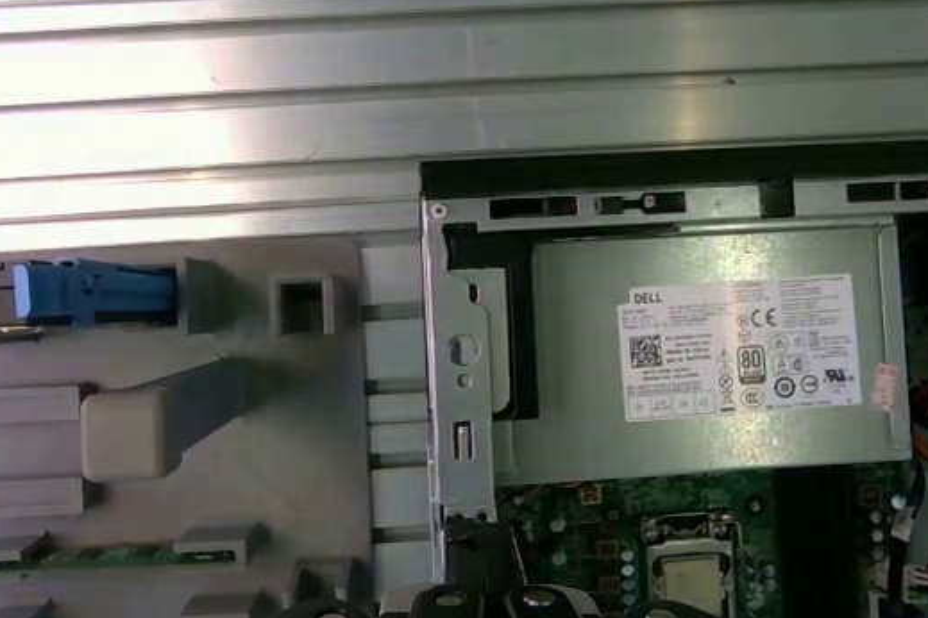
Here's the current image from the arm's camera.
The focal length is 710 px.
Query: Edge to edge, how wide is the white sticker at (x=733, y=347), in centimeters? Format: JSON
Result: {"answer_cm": 4.1}
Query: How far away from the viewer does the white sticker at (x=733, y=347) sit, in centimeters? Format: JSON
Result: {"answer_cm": 22.5}
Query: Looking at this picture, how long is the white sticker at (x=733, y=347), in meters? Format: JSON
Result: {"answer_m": 0.077}
